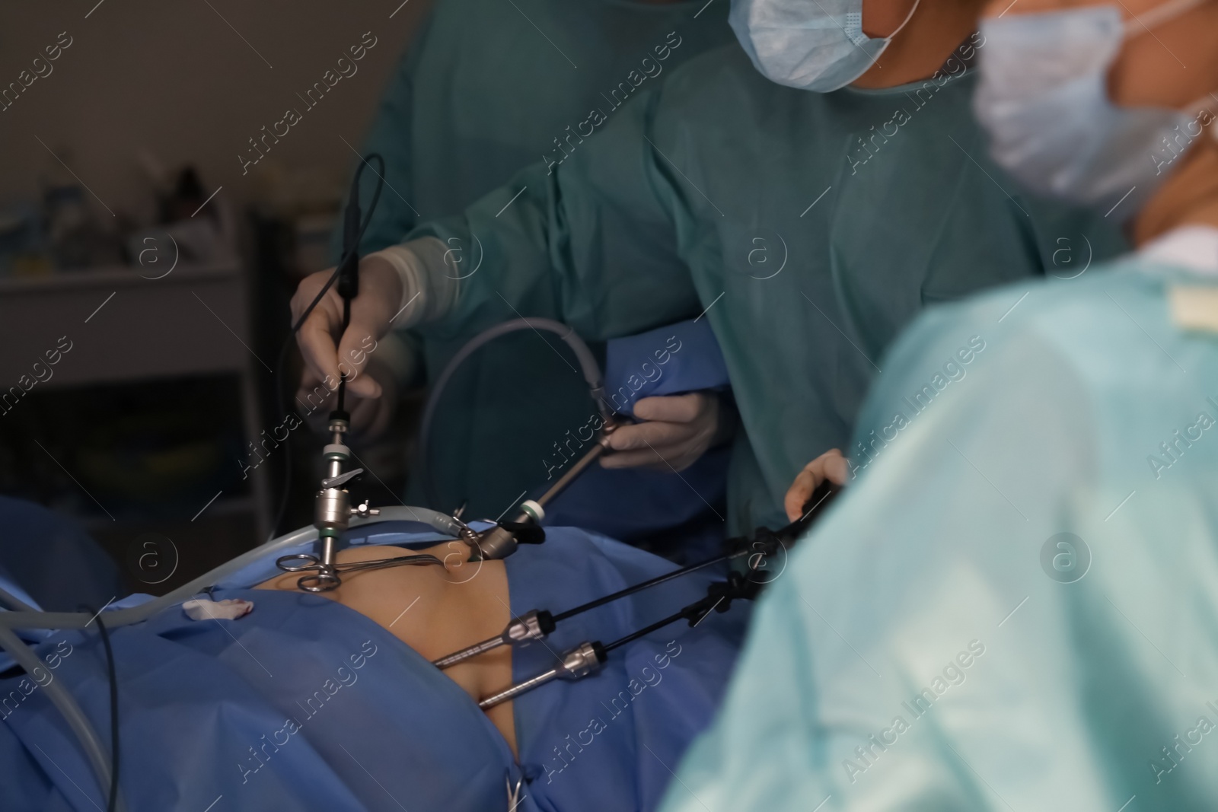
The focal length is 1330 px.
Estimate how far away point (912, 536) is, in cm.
61.2
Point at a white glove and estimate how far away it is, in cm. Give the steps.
Position in the image: (371, 312)
Edges: (302, 381), (444, 252)
Span in pixels = sqrt((444 - 302)**2 + (381 - 252)**2) = 192 px
Physical span ~ 15.9 cm
Depth = focal length * physical span / span in pixels = 1330 * 15.9 / 192 = 110.1 cm
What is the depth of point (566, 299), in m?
1.200
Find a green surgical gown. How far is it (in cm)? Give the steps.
Position in the image: (761, 239)
Edges: (411, 234), (1107, 224)
Span in pixels = sqrt((1107 - 411)**2 + (234 - 224)**2) = 696 px
Physical span ~ 55.4 cm
Depth = focal length * physical span / span in pixels = 1330 * 55.4 / 696 = 105.9 cm
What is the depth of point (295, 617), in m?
0.928
